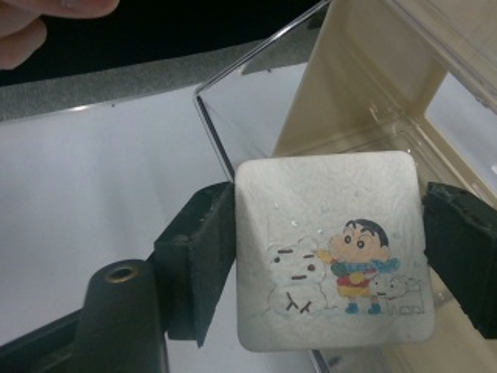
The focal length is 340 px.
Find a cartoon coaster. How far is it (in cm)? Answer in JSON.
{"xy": [334, 291], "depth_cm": 8.2}
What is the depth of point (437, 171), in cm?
23.9
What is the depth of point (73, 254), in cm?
18.8
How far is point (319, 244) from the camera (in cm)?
8.5
